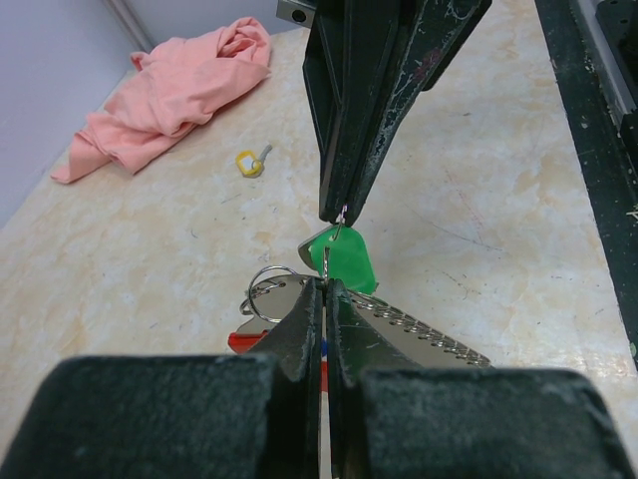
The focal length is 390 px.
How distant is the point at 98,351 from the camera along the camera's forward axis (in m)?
0.35

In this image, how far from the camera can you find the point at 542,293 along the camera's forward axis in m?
0.26

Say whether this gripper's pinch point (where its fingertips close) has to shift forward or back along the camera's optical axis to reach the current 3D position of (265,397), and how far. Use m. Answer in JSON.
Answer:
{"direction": "back", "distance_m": 0.115}

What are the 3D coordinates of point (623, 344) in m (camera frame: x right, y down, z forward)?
(0.180, 0.063, 0.232)

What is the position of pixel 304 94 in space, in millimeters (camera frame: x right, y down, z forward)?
(-25, -189, 506)

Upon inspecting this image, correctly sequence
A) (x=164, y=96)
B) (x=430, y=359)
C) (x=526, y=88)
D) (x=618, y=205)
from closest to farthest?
(x=430, y=359) → (x=618, y=205) → (x=526, y=88) → (x=164, y=96)

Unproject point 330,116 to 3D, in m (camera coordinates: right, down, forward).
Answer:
(0.003, -0.051, 0.161)

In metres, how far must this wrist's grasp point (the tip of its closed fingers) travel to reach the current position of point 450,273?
0.17

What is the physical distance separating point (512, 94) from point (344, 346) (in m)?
0.39

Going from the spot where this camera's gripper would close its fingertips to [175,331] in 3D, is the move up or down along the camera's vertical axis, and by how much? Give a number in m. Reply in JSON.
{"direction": "down", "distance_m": 0.061}

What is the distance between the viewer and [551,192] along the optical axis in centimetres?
30.8

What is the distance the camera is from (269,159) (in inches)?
17.56

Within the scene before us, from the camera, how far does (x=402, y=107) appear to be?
128 millimetres

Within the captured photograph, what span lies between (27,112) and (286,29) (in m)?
0.42

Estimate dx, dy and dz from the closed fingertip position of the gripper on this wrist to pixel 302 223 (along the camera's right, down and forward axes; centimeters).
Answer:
(-2.1, -3.5, 22.2)

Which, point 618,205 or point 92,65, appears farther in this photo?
point 92,65

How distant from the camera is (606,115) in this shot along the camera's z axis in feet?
1.17

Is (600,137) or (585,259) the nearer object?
(585,259)

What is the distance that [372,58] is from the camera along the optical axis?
0.12 meters

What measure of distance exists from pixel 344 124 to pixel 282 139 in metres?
0.35

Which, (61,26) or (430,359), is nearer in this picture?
(430,359)

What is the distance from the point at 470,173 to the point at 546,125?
0.09 meters

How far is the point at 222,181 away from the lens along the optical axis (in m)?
0.45

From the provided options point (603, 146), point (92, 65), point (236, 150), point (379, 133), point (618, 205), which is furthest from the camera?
point (92, 65)

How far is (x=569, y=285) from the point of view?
262 mm

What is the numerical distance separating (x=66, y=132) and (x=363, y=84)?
691mm

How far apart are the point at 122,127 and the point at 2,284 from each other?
248 mm
